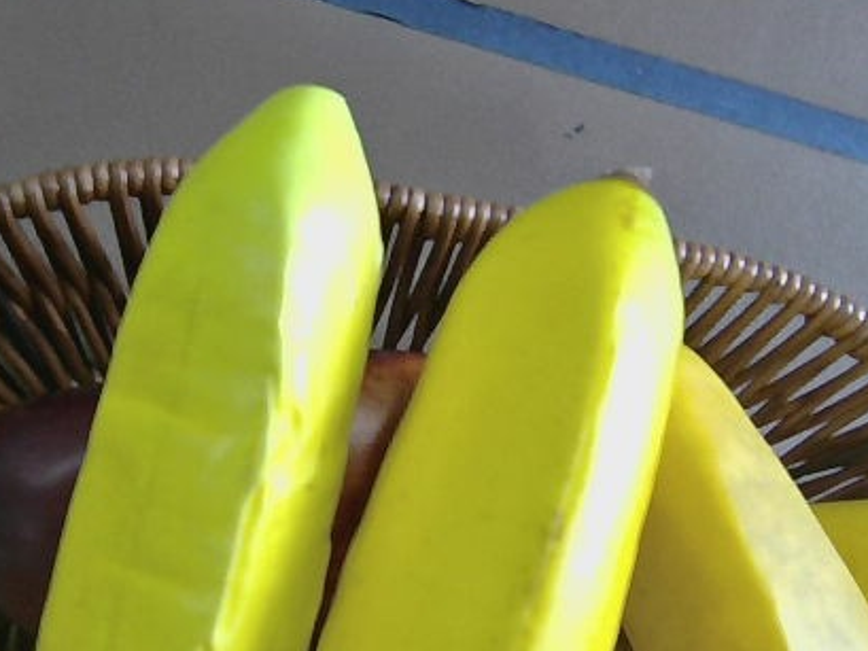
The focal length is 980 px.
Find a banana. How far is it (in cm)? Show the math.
Location: (470, 632)
Edges: (350, 548), (617, 615)
Span in pixels = sqrt((617 - 350)**2 + (615 - 548)**2) = 275 px
Actual span ~ 3.7 cm
Distance from the camera = focal length * actual span / span in pixels = 980 * 3.7 / 275 = 13.2 cm
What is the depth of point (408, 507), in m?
0.130
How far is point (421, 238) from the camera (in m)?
0.193
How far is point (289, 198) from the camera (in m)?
0.134
